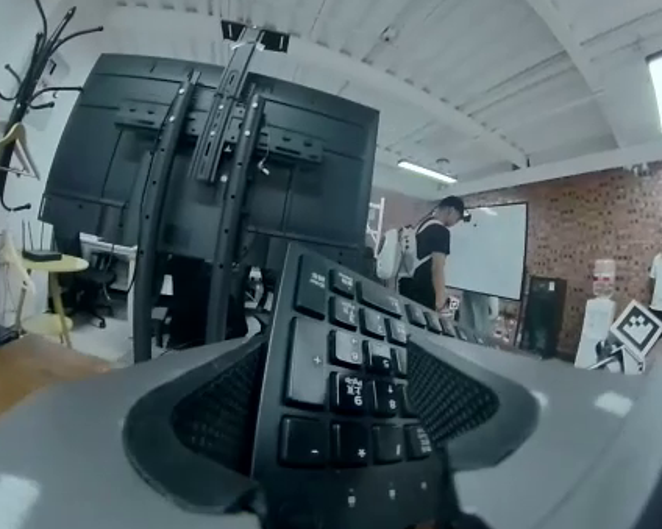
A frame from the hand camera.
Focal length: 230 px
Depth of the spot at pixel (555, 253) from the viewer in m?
2.39 m
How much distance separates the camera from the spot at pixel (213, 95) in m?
0.55 m
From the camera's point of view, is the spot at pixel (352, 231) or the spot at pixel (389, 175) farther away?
the spot at pixel (389, 175)
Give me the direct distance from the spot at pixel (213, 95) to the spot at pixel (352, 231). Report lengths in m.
0.62 m
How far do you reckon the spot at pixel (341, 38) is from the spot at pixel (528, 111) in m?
2.21 m
